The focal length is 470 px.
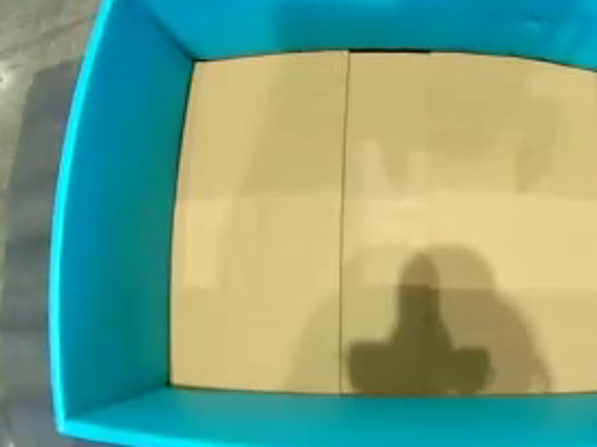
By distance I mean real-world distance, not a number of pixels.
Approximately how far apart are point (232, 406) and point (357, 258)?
0.14 meters

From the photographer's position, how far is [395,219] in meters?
0.34

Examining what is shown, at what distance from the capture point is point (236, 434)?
0.22m

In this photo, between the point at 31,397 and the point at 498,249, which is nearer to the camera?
the point at 498,249

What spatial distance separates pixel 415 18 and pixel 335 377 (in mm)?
275

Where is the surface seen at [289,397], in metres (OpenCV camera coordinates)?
(-0.010, 0.125, 0.324)

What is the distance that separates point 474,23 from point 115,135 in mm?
267

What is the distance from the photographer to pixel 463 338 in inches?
12.36

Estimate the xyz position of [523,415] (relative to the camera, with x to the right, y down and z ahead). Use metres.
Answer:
(0.132, 0.114, 0.238)

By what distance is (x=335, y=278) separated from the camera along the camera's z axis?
345 mm

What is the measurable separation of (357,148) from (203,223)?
0.14 m

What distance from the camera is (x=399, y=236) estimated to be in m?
0.34

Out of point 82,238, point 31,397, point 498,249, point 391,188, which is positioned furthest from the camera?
point 31,397

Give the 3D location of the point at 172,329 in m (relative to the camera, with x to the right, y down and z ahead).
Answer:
(-0.106, 0.082, 0.371)

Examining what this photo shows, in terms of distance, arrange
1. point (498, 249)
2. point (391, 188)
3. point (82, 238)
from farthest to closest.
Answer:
1. point (391, 188)
2. point (498, 249)
3. point (82, 238)

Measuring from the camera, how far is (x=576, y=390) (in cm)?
28.5

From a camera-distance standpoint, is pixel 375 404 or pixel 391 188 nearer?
pixel 375 404

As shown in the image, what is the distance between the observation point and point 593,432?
186 millimetres

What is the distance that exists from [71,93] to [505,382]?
1.669 ft

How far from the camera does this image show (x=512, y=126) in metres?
0.33

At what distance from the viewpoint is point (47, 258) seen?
0.43m

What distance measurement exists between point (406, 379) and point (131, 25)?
33.4cm

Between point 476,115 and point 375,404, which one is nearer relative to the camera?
point 375,404
